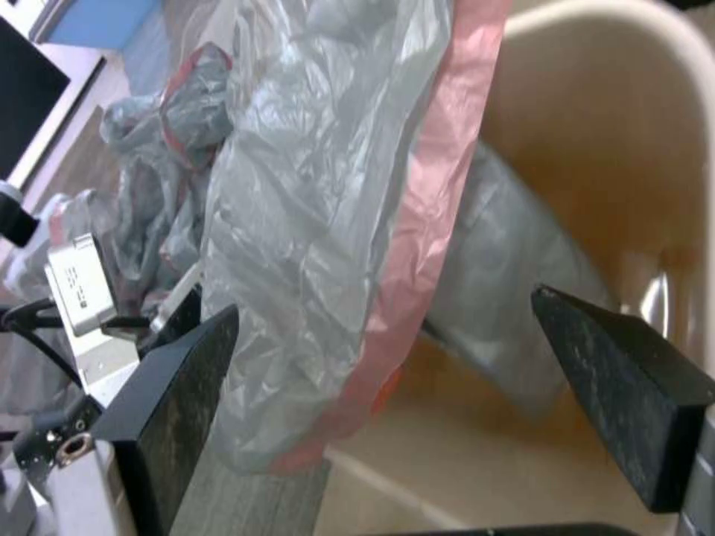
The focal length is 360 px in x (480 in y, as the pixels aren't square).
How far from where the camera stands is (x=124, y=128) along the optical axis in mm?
973

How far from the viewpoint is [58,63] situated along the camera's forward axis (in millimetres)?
4689

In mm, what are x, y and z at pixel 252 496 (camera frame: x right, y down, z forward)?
(-205, 329, 701)

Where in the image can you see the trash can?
[625,150]

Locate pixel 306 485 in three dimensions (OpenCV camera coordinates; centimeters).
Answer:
(-9.3, 28.7, 64.5)

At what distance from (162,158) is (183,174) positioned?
0.07 meters

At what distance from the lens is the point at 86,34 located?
4.57m

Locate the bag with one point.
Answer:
(506,284)

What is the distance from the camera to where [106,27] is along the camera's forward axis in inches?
180.42

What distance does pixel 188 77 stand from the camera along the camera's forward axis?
0.93 meters

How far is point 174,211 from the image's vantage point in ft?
2.97

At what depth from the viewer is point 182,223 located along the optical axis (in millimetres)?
844

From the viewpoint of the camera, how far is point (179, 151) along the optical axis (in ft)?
2.96

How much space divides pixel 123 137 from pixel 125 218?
194mm
